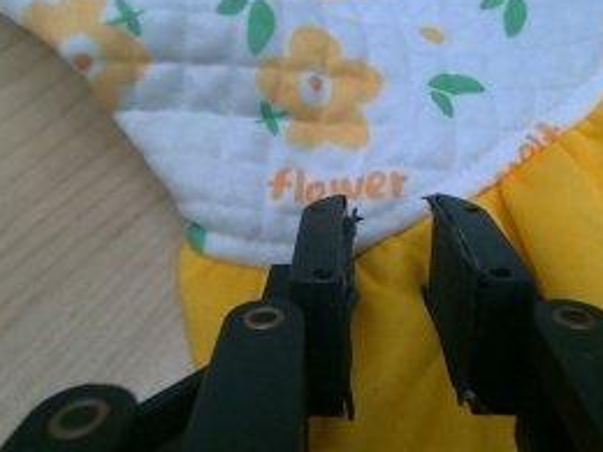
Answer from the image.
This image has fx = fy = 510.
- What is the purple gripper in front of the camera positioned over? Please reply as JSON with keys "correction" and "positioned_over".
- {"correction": "The gripper is black, not purple.", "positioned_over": "fabric"}
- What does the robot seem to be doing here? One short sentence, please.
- It seems to be handling or getting ready to grasp a piece of fabric.
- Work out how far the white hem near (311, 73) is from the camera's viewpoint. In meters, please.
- Estimated at 0.101 m.
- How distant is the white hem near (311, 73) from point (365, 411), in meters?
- I get 0.065 m.
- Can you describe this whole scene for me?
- Two dark gripper fingers reach in from the bottom of the view over a cloth item lying on a light wood-grain surface. The item has a white quilted part printed with orange flowers, green leaves and the word "flower", joined to a plain bright yellow fabric.
